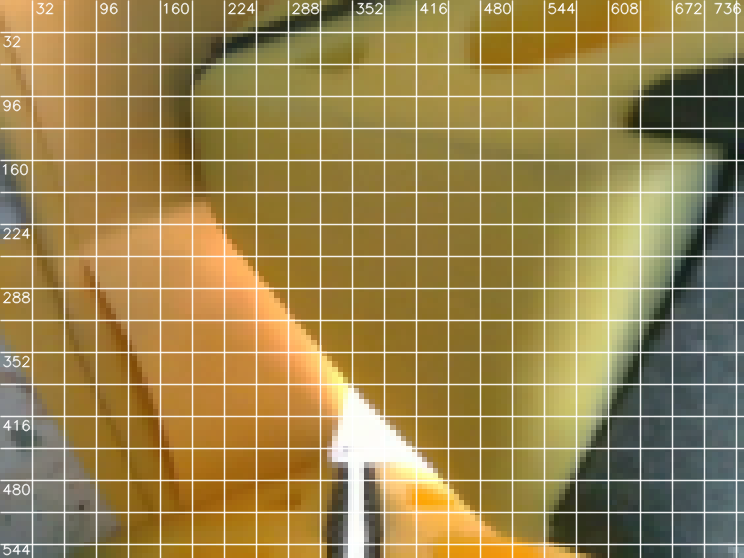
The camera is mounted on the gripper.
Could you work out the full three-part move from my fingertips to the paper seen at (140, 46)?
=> Left by 0.6 inches, up by 2.5 inches and back by 0.6 inches.
